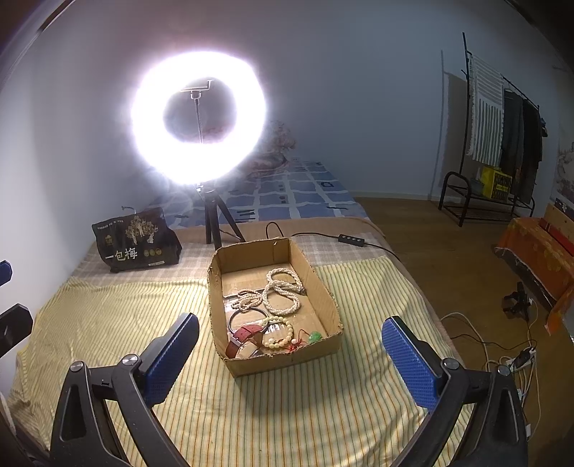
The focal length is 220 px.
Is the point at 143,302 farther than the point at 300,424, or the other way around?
the point at 143,302

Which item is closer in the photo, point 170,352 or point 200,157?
point 170,352

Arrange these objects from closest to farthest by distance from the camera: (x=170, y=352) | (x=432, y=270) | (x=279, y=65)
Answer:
(x=170, y=352)
(x=432, y=270)
(x=279, y=65)

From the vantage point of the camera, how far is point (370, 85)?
1291 millimetres

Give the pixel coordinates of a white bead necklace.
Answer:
[283,292]

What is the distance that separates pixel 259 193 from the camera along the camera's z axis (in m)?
0.97

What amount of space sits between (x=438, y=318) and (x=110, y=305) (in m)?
0.70

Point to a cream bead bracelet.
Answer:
[280,336]

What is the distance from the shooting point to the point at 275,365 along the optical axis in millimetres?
269

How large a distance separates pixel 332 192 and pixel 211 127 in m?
0.69

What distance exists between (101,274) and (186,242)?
286mm

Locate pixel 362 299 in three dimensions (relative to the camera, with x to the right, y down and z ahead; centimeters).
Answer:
(13.8, 9.3, 39.2)

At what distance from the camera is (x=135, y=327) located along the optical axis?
1.095 feet

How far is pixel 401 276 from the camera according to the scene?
43.4 cm

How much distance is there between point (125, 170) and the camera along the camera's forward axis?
75.9 cm

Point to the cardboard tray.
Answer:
(321,289)

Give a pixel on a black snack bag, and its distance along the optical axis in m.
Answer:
(136, 245), 0.461 m

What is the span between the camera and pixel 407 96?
1.32m

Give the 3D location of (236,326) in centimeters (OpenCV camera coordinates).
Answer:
(-8.7, 12.9, 34.8)

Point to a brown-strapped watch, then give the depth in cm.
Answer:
(243,337), 26.4 cm

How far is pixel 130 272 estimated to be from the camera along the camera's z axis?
475 mm

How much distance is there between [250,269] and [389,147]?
171.8cm

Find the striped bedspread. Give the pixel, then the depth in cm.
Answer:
(287, 413), 22.8 cm
